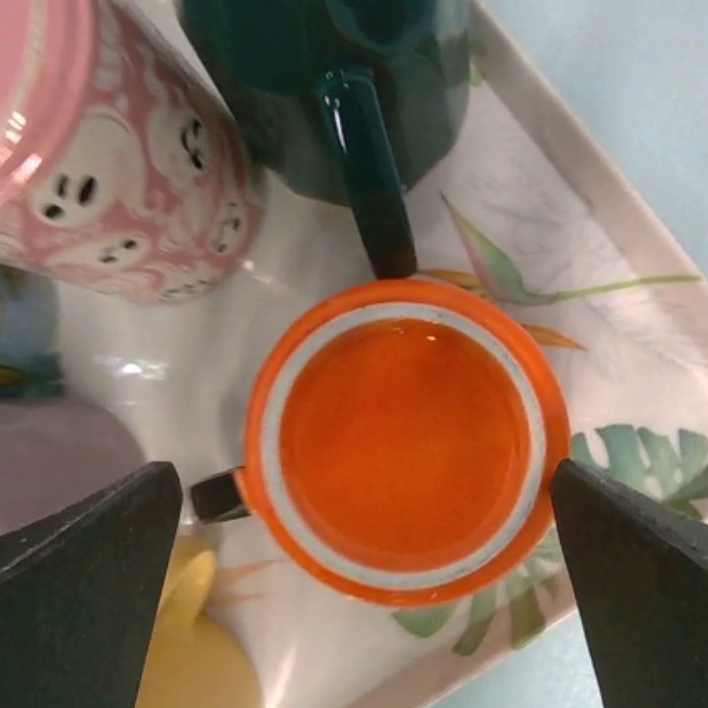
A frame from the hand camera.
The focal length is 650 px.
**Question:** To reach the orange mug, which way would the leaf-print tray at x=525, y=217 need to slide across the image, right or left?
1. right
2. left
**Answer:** 2. left

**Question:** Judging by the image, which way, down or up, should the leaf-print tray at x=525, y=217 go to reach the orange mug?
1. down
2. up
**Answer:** 1. down

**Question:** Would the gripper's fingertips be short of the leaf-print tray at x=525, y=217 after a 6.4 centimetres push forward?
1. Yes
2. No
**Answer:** 1. Yes

